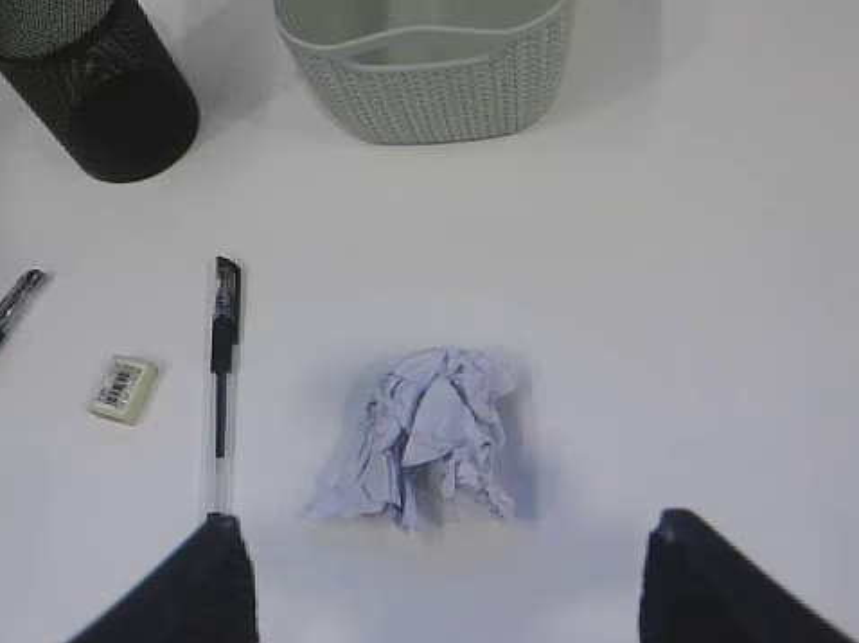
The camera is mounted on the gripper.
- pointing at the basket at pixel (426,47): required horizontal and vertical move
- The end effector points straight at the basket at pixel (426,47) after shifting 0.0 centimeters left and 3.3 centimeters up.
- How much do the fingers need to go left or right to get in line with the pen holder at pixel (85,67)?
- The left/right gap between the gripper fingers and the pen holder at pixel (85,67) measures 16.8 centimeters left.
- Which way, up or down in its own camera frame, should the end effector shift to point directly at the pen holder at pixel (85,67)?
- In the wrist camera frame, the gripper points at the pen holder at pixel (85,67) by going up.
- Is the eraser at pixel (124,390) sitting left or right of the fingertips?
- Compared with the jaws, the eraser at pixel (124,390) is off to the left.
- How far past the fingertips, in the pointing direction, is the paper at pixel (423,433)?
- Only counting the approach direction, the paper at pixel (423,433) is forward of the fingertip plane by 23.7 centimeters.
